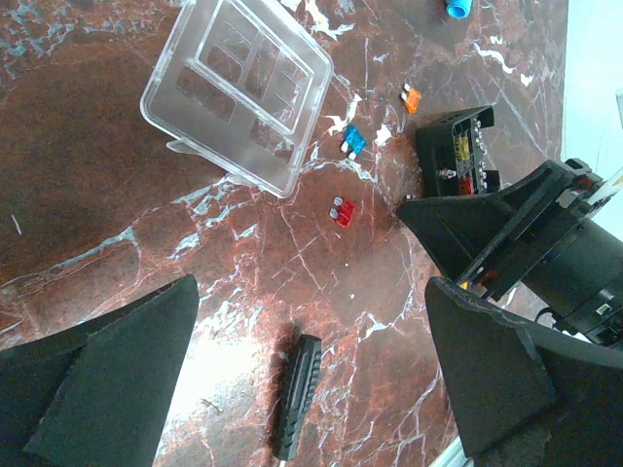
In this picture, how far from the camera is point (494, 336)? (in cm) 9 cm
Distance, point (317, 22) to point (59, 202)? (in cm) 18 cm
Report the depth value at point (417, 73). (in cm) 32 cm
